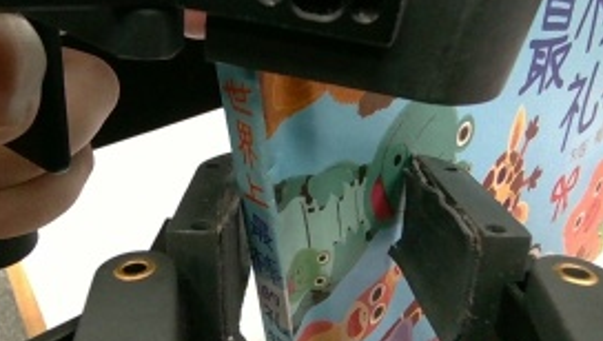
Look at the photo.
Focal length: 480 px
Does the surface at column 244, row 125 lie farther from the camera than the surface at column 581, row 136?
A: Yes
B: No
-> B: No
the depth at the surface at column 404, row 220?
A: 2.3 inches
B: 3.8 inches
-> B: 3.8 inches
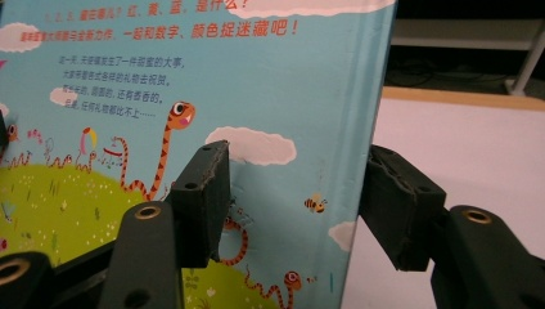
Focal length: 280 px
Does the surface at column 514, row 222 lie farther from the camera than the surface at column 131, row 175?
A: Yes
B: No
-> A: Yes
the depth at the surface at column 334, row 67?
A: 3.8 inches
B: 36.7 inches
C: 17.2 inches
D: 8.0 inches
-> A: 3.8 inches
